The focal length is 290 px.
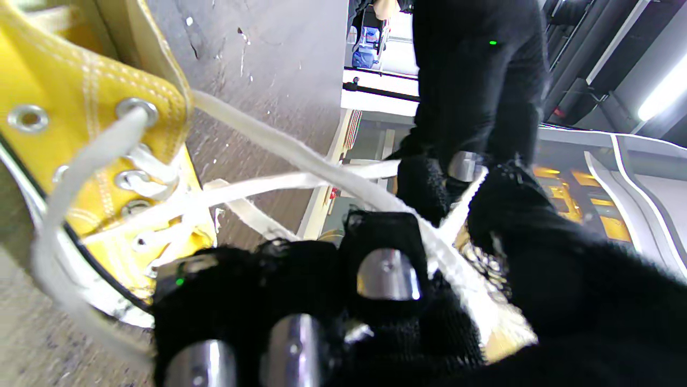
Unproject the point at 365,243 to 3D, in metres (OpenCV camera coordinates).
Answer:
(0.005, 0.010, 0.064)

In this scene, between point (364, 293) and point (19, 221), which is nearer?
point (364, 293)

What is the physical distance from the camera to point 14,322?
5.03 inches

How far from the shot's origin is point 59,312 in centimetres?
14.8

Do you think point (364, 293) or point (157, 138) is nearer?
point (364, 293)

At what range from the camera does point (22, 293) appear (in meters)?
0.129

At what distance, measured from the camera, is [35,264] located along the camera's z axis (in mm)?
131

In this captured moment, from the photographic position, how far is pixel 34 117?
85 millimetres

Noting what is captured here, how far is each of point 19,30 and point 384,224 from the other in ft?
0.330

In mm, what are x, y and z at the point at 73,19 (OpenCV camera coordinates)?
(-98, -66, 105)

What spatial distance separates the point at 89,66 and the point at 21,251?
0.102 metres

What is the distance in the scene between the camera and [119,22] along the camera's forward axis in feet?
0.367

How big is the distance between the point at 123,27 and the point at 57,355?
0.167m

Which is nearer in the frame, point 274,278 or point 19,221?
point 274,278

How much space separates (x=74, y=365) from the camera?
0.161 m

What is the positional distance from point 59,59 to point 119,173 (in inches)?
1.89

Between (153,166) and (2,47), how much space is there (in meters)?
0.052

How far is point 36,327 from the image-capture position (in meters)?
0.138

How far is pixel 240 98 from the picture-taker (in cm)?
30.1

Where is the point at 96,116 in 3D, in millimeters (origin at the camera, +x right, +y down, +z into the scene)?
(-77, -26, 91)

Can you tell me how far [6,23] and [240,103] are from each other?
242 millimetres
